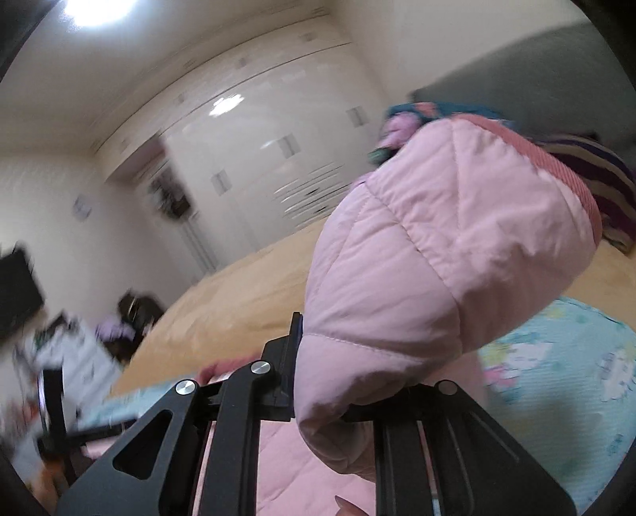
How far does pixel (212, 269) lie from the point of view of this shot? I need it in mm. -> 3148 millimeters.
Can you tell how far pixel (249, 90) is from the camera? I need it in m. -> Roughly 2.018 meters.
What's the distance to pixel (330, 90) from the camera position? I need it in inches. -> Depth: 82.6 inches.
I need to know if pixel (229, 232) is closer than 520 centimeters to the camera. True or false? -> True.
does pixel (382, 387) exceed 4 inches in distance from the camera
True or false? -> False.
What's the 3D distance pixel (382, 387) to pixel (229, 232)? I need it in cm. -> About 262.9 centimeters, straight-line.
